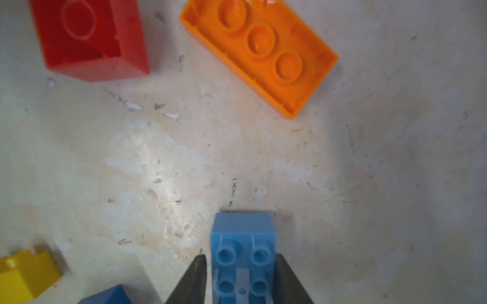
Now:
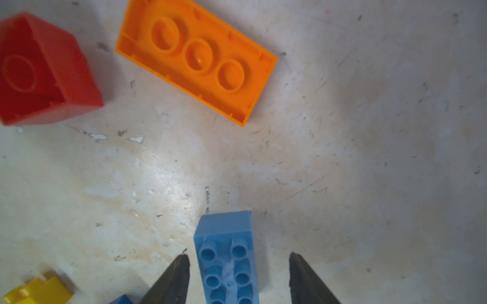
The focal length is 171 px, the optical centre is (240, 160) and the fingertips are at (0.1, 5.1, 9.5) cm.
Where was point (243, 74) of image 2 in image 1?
[301, 67]
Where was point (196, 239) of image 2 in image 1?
[213, 235]
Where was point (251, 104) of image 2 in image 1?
[303, 97]
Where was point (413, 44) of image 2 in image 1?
[460, 72]
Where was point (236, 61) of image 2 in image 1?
[297, 53]
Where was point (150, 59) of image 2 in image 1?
[209, 35]
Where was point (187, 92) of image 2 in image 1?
[242, 73]
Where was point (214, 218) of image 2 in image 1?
[237, 216]
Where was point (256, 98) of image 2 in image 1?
[309, 92]
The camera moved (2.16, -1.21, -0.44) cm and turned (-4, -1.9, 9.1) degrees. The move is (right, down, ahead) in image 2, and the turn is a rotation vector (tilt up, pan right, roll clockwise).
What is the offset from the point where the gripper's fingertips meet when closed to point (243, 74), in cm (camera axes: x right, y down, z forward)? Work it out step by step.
In image 1: (301, 67)
Lens distortion: small
Without the rotation = (301, 67) rotated by (4, 1.9, -9.1) degrees = (293, 40)
Parallax in x = 293 − 243 = 50 px
Pixels from centre = 293 − 240 = 53 px
Depth = (focal length × move right − pixels from centre × move ahead) ÷ parallax = (171 × 2.16 − 53 × (-0.44)) ÷ 50 = (369.36 − (-23.32)) ÷ 50 = 392.68 ÷ 50 = 7.9 cm
Right of the camera ≈ 0.2 cm
Down from the camera ≈ -3.7 cm
From the fingertips = (right, down, depth) − fingertips = (0.2, -3.7, 7.9) − (0.1, 5.1, 9.5) = (0.1, -8.8, -1.6) cm
Between the fingers? no
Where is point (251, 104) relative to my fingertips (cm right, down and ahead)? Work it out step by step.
In image 1: (303, 97)
Lens distortion: small
Without the rotation = (303, 97) rotated by (4, 1.9, -9.1) degrees = (299, 72)
Parallax in x = 299 − 251 = 48 px
Pixels from centre = 299 − 240 = 59 px
Depth = (focal length × move right − pixels from centre × move ahead) ÷ parallax = (171 × 2.16 − 59 × (-0.44)) ÷ 48 = (369.36 − (-25.96)) ÷ 48 = 395.32 ÷ 48 = 8.2 cm
Right of the camera ≈ 0.6 cm
Down from the camera ≈ -2.5 cm
From the fingertips = (right, down, depth) − fingertips = (0.6, -2.5, 8.2) − (0.1, 5.1, 9.5) = (0.5, -7.6, -1.3) cm
Between the fingers? no
